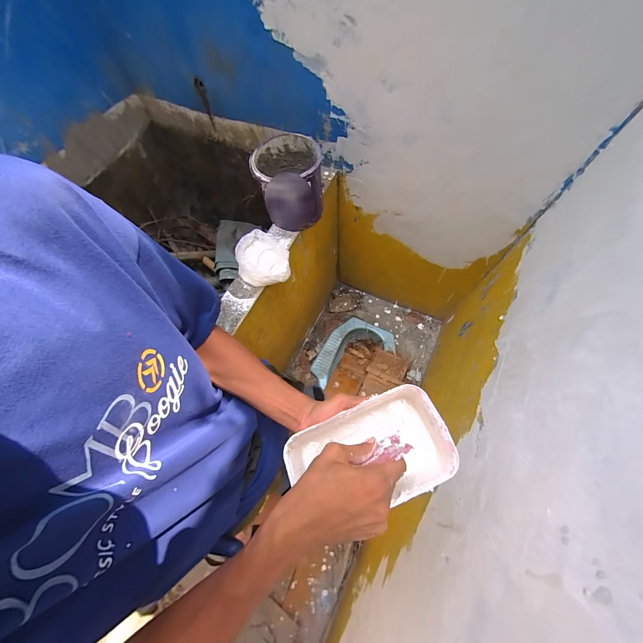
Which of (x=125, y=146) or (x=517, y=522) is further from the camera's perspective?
(x=125, y=146)

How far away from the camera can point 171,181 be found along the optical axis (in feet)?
4.039

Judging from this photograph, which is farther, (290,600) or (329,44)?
(290,600)

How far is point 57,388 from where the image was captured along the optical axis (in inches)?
7.07

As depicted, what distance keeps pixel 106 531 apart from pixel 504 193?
1.018 meters

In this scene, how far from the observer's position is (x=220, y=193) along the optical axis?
1223mm

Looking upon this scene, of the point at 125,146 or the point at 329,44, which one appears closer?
the point at 329,44

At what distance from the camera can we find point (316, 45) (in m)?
0.633

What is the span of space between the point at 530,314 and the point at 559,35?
491mm

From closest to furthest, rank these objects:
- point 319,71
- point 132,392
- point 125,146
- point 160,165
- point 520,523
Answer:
point 132,392 → point 520,523 → point 319,71 → point 125,146 → point 160,165

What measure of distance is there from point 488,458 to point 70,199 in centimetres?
69.1

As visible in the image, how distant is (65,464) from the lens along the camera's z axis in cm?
18.5

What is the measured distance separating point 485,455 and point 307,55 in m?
0.971

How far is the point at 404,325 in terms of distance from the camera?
1.447 m

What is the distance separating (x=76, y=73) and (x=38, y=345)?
3.747 feet

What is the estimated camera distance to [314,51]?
2.120ft

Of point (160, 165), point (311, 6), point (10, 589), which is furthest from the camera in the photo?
point (160, 165)

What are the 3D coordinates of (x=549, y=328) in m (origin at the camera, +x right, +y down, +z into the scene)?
(0.421, 0.013, 0.509)

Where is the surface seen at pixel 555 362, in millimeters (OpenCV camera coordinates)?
(389, 68, 459)

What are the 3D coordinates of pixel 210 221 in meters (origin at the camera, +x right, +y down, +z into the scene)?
(-0.631, -0.568, 1.577)

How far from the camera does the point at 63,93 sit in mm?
845

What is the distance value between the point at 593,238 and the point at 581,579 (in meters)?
0.529

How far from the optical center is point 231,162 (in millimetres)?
1095
